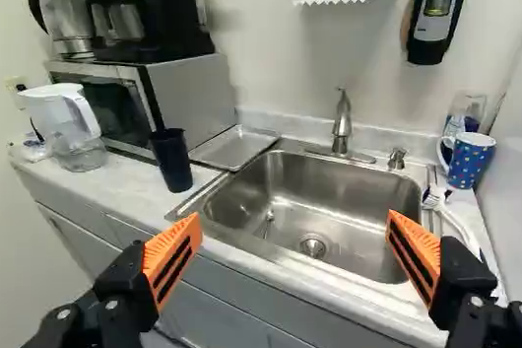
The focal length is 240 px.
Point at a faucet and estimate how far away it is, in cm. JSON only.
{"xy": [342, 123], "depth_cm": 75.5}
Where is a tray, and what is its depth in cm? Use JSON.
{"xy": [232, 146], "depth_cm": 89.8}
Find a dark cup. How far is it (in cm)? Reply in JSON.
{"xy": [170, 163], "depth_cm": 60.1}
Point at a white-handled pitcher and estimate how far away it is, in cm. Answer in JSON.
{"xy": [71, 129], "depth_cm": 68.4}
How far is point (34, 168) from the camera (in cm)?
79.1
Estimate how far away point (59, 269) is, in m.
1.046
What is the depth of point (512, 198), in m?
0.460
